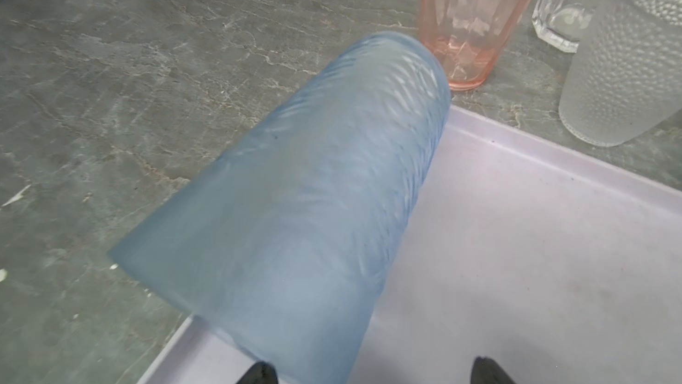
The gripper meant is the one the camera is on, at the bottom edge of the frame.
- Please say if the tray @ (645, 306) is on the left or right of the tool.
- right
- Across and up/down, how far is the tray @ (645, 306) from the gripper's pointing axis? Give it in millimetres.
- 137 millimeters right, then 27 millimeters down
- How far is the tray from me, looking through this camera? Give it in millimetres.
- 154 millimeters
